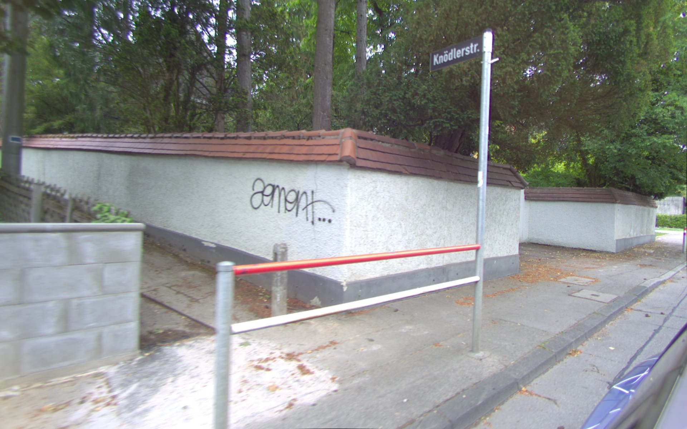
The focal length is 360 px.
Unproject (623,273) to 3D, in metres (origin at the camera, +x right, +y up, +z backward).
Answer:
(6.45, -1.37, -8.06)

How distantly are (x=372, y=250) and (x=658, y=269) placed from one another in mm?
8910

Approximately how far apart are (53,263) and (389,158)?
3703 millimetres

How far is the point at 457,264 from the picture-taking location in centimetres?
603

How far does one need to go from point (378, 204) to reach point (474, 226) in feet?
8.42

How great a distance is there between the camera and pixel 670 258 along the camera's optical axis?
11.5 m

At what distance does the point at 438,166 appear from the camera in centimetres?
560

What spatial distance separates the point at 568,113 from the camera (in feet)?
22.7

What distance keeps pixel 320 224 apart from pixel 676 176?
728 inches

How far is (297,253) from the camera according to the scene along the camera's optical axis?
4.88 metres

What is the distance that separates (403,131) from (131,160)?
6125mm

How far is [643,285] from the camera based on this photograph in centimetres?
674

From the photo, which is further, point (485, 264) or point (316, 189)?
point (485, 264)

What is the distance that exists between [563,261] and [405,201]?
691 cm

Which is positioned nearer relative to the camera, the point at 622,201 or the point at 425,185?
the point at 425,185

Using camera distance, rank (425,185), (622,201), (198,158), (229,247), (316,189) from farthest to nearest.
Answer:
(622,201)
(198,158)
(229,247)
(425,185)
(316,189)

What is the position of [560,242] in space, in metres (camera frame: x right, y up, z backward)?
(8.69, -1.22, -13.94)

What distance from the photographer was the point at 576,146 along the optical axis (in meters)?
16.8

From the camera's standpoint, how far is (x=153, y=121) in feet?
25.8

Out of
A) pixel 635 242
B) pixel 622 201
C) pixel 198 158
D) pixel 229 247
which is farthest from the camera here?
pixel 635 242

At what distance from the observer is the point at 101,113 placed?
37.2 feet

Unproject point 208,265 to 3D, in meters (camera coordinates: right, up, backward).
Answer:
(-2.22, -0.91, -6.02)

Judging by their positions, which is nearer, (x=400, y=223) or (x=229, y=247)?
(x=400, y=223)
